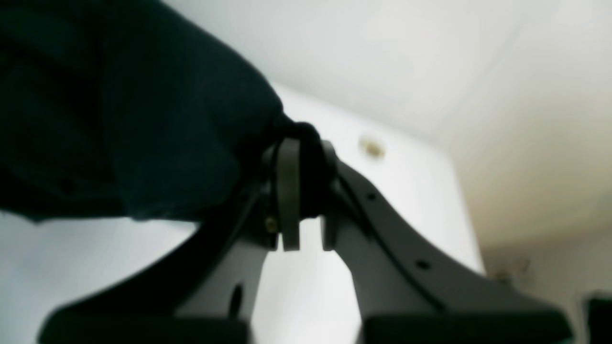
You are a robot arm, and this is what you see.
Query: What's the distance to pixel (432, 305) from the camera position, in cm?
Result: 4.8 cm
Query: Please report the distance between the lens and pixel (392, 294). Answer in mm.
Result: 61 mm
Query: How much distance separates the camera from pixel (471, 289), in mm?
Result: 51 mm
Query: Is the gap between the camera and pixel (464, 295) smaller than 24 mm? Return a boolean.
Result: false
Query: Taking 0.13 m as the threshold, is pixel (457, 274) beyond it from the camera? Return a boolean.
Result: false
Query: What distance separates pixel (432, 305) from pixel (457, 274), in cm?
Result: 1.2 cm
